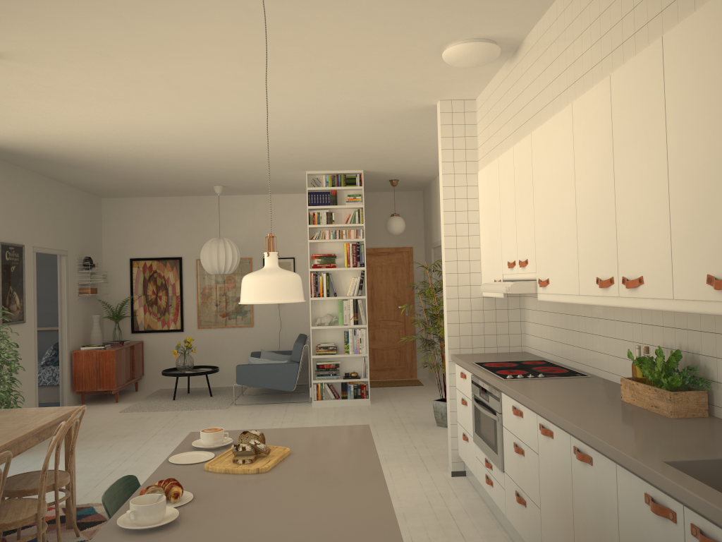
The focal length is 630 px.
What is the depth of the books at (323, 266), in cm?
782.8
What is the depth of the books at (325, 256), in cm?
785.3
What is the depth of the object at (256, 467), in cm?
227.8
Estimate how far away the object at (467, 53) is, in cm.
378.3
